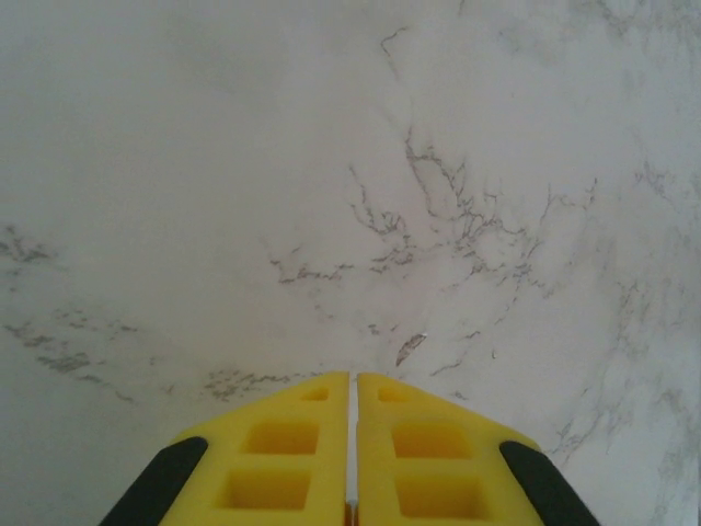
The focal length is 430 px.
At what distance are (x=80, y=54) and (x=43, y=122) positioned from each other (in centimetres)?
1.3

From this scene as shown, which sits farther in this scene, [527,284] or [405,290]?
[527,284]

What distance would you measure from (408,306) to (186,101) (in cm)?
8.0

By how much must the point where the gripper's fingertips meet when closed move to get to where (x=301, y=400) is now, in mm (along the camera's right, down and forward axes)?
(-9, -5, -18)

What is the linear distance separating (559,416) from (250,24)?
207mm

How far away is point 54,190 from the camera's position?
0.230 ft

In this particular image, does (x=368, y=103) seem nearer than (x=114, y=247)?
No

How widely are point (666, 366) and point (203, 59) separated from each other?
1.271ft

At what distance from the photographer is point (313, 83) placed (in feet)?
0.339

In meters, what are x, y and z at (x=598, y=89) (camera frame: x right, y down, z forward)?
(0.129, -0.089, 0.219)

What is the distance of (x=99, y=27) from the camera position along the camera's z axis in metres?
0.073

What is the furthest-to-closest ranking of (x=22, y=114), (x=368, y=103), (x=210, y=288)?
1. (x=368, y=103)
2. (x=210, y=288)
3. (x=22, y=114)

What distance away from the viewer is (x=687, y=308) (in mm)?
368

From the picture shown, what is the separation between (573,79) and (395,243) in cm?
14.3

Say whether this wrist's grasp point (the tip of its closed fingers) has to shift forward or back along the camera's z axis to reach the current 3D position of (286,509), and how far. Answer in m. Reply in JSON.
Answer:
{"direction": "back", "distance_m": 0.035}

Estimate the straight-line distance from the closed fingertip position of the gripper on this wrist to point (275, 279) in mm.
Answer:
31

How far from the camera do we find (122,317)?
0.078 m

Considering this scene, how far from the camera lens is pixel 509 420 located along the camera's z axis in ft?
0.564

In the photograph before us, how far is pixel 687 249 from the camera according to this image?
360mm

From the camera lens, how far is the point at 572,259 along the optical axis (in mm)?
205

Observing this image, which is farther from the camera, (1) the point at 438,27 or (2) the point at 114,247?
(1) the point at 438,27

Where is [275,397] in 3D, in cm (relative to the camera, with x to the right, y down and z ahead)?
(-1.3, 2.5, 7.8)

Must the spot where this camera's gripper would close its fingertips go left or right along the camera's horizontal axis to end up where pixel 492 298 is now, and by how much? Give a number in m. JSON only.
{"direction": "right", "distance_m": 0.052}

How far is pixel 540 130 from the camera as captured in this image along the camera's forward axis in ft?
0.588

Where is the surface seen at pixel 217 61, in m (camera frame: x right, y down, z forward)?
(-0.027, -0.041, 0.087)

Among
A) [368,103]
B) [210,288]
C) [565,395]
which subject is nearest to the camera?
[210,288]

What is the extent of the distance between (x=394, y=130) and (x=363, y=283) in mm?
44
